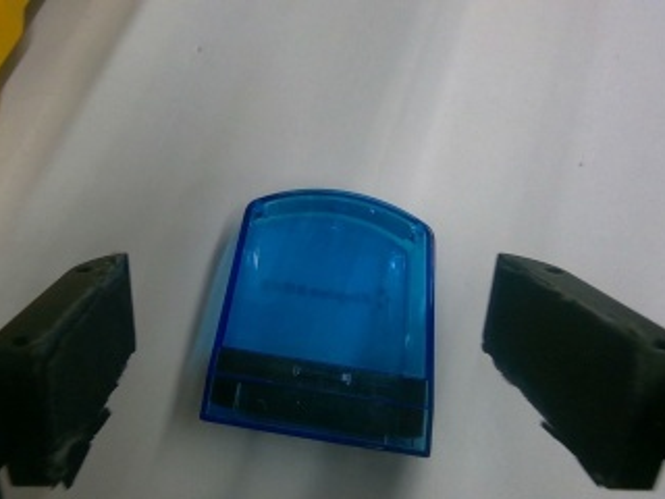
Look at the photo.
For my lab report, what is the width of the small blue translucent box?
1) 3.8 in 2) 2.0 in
2
